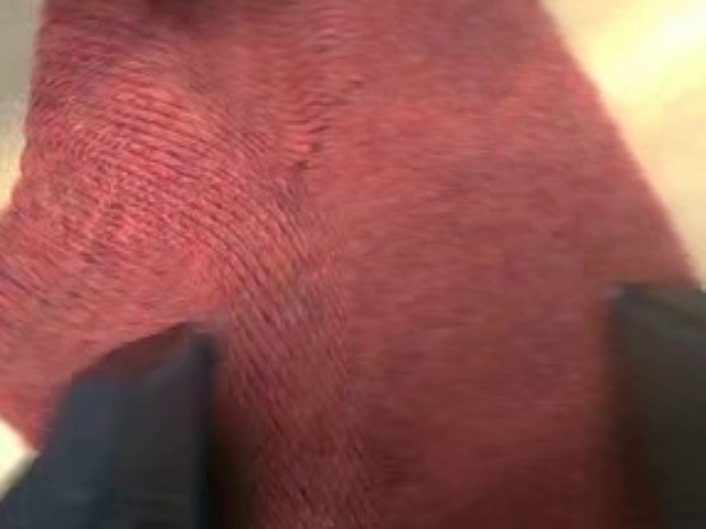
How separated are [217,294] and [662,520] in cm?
5.2

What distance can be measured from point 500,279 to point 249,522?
0.04 m

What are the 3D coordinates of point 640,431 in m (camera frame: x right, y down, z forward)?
(0.030, 0.017, 0.100)

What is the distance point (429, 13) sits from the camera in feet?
0.40

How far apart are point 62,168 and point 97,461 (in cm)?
5.2

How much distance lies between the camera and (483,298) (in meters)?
0.11

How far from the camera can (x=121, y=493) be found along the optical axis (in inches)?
2.91

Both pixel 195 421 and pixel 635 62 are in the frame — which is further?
pixel 635 62

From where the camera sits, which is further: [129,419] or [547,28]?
[547,28]

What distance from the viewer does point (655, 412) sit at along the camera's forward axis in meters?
0.10

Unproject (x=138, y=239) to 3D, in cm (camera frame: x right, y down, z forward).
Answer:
(-2.5, -0.3, 11.3)

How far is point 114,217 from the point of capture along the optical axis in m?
0.12

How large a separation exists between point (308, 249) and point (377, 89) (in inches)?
0.87

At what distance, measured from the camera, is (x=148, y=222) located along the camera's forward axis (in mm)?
114

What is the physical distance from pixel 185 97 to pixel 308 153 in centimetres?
1.6

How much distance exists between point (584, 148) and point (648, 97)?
16 mm

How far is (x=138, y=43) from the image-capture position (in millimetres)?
119

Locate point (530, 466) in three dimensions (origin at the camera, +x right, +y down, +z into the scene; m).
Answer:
(0.018, 0.021, 0.101)

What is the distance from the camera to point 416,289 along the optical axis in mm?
109

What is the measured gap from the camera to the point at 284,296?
0.355 feet

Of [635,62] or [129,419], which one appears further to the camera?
[635,62]
